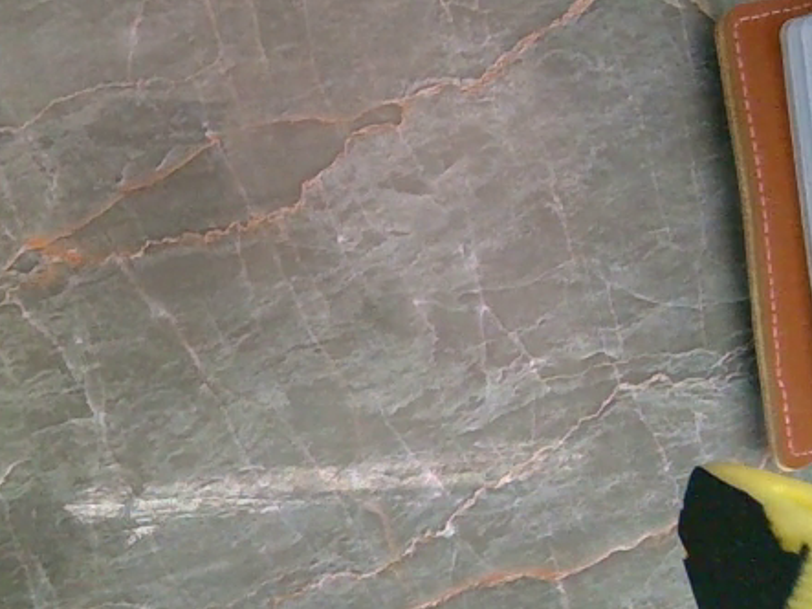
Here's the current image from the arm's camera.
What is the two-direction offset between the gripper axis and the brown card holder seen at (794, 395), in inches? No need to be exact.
Right: 4 in / down: 1 in.
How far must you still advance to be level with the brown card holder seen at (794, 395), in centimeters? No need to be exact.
6 cm.
